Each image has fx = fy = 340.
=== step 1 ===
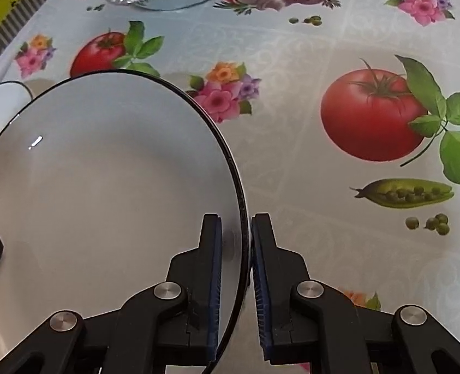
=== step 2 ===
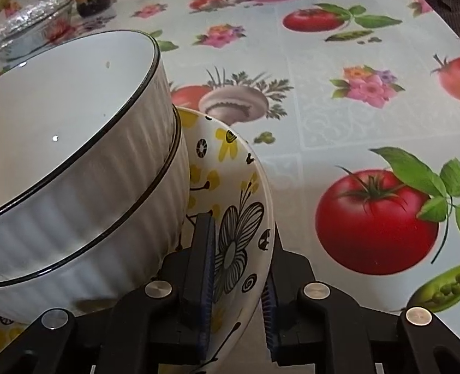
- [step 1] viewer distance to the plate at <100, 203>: 6.5 inches.
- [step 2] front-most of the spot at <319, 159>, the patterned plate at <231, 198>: The patterned plate at <231, 198>.
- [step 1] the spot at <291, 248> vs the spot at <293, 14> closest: The spot at <291, 248>.
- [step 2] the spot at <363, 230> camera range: 6.5 inches.
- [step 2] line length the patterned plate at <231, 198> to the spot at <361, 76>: 7.1 inches.
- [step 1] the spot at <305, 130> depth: 7.8 inches.
